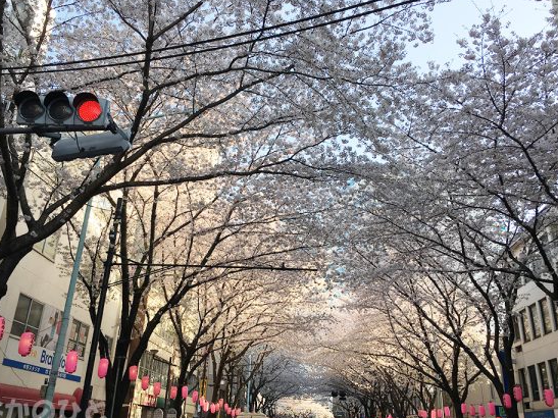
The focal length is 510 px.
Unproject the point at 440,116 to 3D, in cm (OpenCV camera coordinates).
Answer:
(368, -211, 1173)

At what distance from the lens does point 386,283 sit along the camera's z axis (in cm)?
2098

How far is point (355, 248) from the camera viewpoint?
58.0 ft

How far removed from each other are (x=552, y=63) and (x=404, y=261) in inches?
318

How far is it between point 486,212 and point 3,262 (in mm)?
12233

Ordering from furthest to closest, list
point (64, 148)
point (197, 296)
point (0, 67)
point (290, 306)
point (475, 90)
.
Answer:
point (290, 306) > point (197, 296) > point (475, 90) > point (0, 67) > point (64, 148)

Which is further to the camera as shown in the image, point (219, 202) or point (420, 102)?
point (219, 202)

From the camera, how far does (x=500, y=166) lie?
11597 millimetres

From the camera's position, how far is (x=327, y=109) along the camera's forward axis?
10175 mm

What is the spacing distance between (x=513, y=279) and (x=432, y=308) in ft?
42.9

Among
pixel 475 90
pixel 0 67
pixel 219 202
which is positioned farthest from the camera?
pixel 219 202

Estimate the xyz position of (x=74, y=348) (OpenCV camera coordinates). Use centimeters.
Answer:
(-891, 608, 2239)

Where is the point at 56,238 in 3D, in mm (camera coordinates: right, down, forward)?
(-8942, 1168, 20576)

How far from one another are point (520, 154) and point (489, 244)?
25.0 feet

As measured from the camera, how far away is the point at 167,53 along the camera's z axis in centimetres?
973

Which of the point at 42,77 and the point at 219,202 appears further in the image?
the point at 219,202

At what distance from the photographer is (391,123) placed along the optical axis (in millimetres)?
10953

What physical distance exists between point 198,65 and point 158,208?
10290 mm

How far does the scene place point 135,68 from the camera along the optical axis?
10.8m

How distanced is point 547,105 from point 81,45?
10.4 m

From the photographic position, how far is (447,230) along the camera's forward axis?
16.1 metres

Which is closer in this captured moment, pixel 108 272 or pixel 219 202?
pixel 108 272

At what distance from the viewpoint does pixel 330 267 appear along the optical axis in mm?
18034
